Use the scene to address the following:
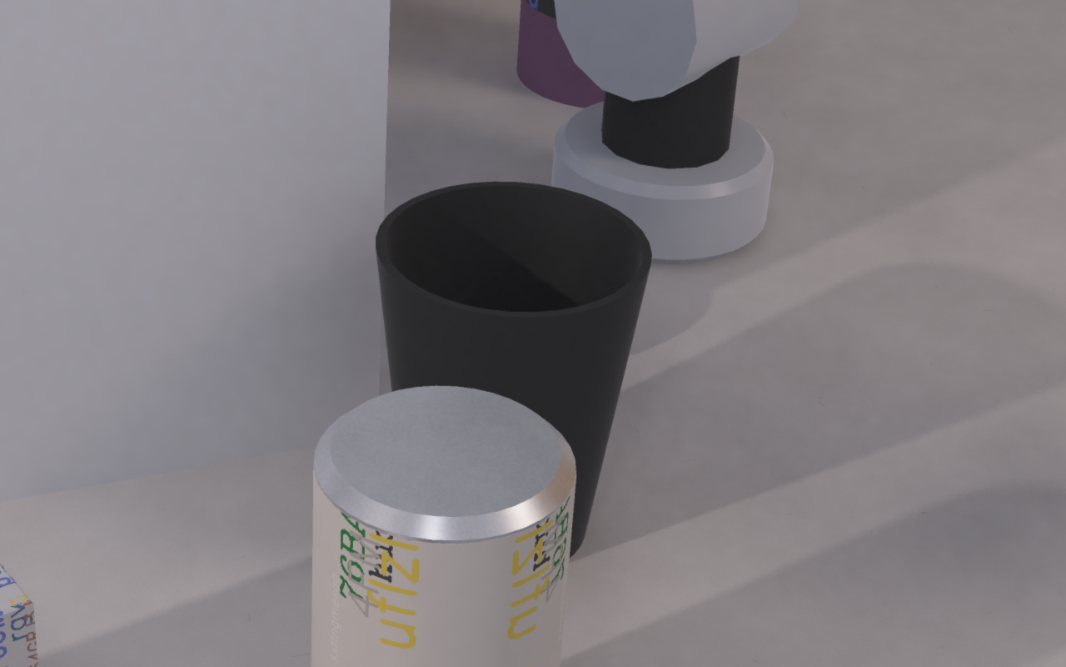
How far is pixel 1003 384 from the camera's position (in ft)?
2.731

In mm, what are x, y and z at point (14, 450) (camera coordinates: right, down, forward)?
(-169, 38, 724)

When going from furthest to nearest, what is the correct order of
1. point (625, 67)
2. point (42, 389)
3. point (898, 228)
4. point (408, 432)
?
point (898, 228)
point (625, 67)
point (42, 389)
point (408, 432)

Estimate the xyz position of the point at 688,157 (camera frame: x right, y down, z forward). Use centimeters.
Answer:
(6.2, -7.0, 89.0)

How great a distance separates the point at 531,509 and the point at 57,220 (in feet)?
0.726

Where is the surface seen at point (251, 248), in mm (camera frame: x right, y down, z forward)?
(-91, -28, 720)

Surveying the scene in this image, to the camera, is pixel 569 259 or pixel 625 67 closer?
pixel 569 259

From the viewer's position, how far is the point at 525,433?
22.29 inches

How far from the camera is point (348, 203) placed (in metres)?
0.726

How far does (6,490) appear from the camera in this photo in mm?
731

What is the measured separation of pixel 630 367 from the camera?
827 millimetres

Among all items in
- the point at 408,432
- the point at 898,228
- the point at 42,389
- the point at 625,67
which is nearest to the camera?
the point at 408,432

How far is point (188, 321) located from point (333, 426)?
172mm

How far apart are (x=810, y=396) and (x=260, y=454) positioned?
0.668 ft

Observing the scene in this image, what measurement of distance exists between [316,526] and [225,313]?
0.609ft

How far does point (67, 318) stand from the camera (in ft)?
2.319

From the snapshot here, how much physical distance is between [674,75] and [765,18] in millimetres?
51

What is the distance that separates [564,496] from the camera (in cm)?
55.0

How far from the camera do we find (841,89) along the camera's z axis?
1049 mm

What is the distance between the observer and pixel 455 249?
72.2 cm

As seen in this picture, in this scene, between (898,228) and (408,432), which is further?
(898,228)

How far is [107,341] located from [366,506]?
0.680 ft
